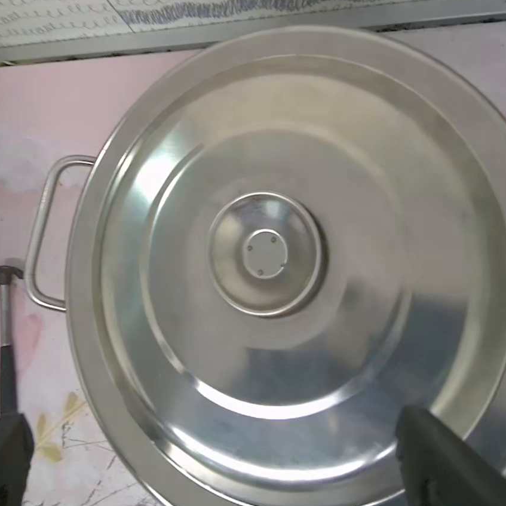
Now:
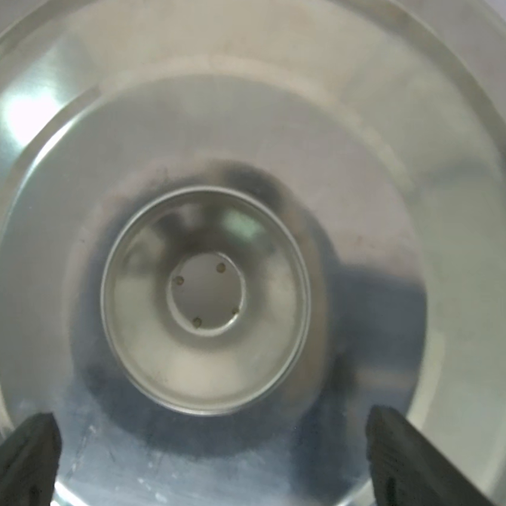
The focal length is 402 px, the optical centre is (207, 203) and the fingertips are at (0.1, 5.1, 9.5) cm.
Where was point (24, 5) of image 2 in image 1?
[163, 103]
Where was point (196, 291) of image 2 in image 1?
[259, 254]
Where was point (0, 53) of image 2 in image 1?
[150, 131]
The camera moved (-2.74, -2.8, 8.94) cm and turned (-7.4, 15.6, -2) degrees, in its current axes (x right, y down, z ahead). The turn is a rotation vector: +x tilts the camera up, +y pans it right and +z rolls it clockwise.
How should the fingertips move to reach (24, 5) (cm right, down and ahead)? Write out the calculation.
Same point in image 1: (163, 103)
Lens distortion: small
Corrected for the turn = (163, 103) rotated by (7.4, -15.6, 2) degrees = (46, 32)
Shift in y = 32 - 5 = 27 px
Pixels from centre = 32 - 203 = -171 px
Depth = (focal length × move down - pixels from centre × move ahead) / shift = (402 × (-2.8) - (-171) × 8.94) / 27 = (-1125.6 - (-1528.74)) / 27 = 403.14 / 27 = 14.9 cm
Right of the camera ≈ -6.7 cm
Down from the camera ≈ -6.8 cm
Offset = (right, down, depth) - fingertips = (-6.7, -6.8, 14.9) - (0.1, 5.1, 9.5) = (-6.8, -11.9, 5.4) cm
Would the fingertips close on that exact spot? no
